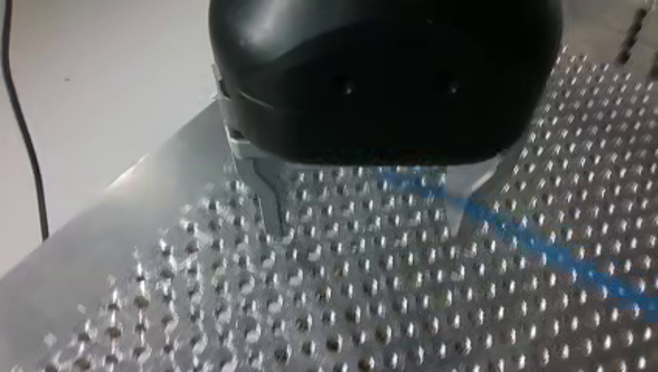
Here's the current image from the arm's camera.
> In this picture, how far from the camera is pixel <483, 304>?
0.280 metres
> Length of the straight line joining pixel <578, 228> and pixel <443, 213>?
0.092 metres
> Quick check: how far is pixel <587, 79> from pixel <204, 158>?
0.334 metres
> What's the depth to pixel <571, 22>?
0.464 metres
